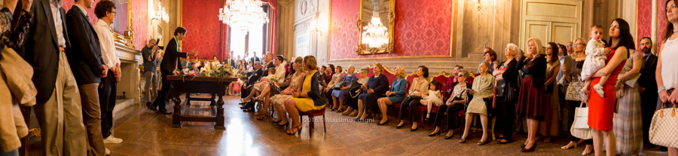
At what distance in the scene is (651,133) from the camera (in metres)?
2.27

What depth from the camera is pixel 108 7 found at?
120 inches

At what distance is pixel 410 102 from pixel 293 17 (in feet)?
29.9

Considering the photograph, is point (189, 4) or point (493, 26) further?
point (189, 4)

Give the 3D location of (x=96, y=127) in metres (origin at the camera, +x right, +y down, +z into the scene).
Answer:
(-1.74, 0.36, 2.62)

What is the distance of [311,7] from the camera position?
11703mm

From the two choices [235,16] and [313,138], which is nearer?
[313,138]

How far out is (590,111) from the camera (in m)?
2.68

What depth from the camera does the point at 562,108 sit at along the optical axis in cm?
439

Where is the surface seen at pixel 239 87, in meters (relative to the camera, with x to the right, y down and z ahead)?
(-2.90, 0.26, 10.59)

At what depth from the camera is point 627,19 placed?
560 centimetres

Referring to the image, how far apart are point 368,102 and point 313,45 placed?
5.97 m

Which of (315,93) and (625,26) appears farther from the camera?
(315,93)

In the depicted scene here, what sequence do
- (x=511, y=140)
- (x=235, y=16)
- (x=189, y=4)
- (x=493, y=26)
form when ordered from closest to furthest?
(x=511, y=140), (x=493, y=26), (x=235, y=16), (x=189, y=4)

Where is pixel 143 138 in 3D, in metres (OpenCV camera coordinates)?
(-2.03, 0.63, 3.79)

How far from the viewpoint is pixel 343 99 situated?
22.5ft

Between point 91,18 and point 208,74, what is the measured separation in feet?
5.96

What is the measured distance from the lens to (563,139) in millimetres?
4312

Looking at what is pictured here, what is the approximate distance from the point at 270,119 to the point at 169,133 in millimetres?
1662

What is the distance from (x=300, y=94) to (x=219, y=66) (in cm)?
116

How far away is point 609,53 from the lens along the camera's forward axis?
2635mm

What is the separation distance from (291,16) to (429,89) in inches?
345

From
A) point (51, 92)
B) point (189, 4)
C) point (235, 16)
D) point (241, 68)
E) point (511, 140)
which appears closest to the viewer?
point (51, 92)
